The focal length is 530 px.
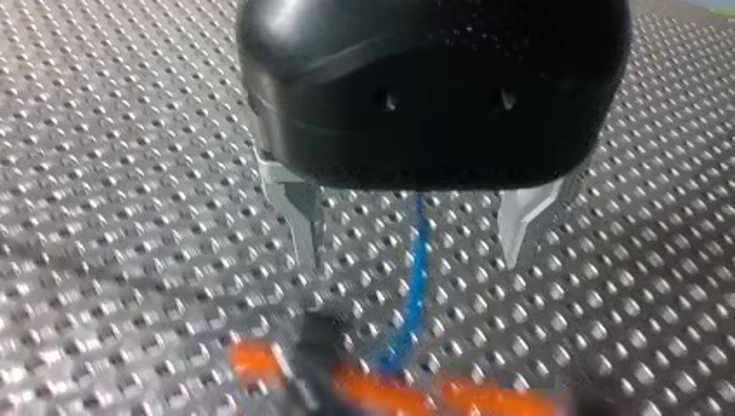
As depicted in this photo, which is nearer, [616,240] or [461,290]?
[461,290]

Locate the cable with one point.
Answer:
[415, 290]

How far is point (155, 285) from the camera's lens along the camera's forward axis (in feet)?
0.827

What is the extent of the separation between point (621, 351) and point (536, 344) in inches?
1.68

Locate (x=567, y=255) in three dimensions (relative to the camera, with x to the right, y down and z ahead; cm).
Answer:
(11.2, 2.0, 30.2)

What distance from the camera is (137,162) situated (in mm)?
310

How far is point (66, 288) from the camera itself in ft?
0.805

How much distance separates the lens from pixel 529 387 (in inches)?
9.37

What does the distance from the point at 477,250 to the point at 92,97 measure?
0.878 feet

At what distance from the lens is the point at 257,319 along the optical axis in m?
0.246

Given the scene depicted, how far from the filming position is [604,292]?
0.929 ft

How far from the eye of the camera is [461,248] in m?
0.293

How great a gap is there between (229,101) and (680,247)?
0.302m

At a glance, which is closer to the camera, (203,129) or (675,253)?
(675,253)

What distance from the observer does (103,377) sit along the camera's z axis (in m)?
0.218

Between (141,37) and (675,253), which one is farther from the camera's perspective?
(141,37)

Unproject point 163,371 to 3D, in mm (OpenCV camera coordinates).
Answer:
(-88, 64, 223)

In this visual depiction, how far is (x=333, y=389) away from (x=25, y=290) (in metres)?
0.149
